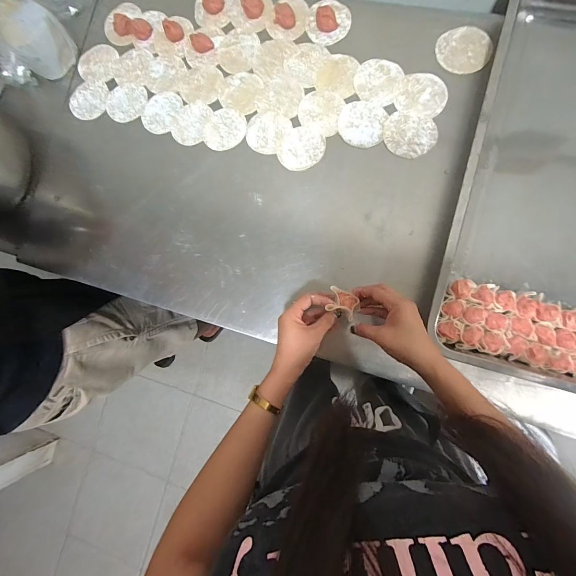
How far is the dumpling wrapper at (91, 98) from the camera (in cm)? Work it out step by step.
Endpoints: (69, 100), (107, 100)
True size ≈ 7.4 cm
Size in the image = 107 - 69 = 38 px
Focal length ≈ 300 px
Depth = focal length × true size / size in the image = 300 × 7.4 / 38 = 58.4 cm
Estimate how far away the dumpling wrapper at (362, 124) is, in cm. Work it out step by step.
Endpoints: (338, 118), (387, 118)
True size ≈ 8.2 cm
Size in the image = 387 - 338 = 49 px
Depth = focal length × true size / size in the image = 300 × 8.2 / 49 = 50.2 cm
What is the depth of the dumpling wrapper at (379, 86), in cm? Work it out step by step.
Endpoints: (386, 59), (366, 101)
True size ≈ 7.7 cm
Size in the image = √((386 - 366)² + (101 - 59)²) = 47 px
Depth = focal length × true size / size in the image = 300 × 7.7 / 47 = 49.1 cm
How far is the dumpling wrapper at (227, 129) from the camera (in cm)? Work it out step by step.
Endpoints: (203, 130), (246, 130)
True size ≈ 7.6 cm
Size in the image = 246 - 203 = 43 px
Depth = focal length × true size / size in the image = 300 × 7.6 / 43 = 53.0 cm
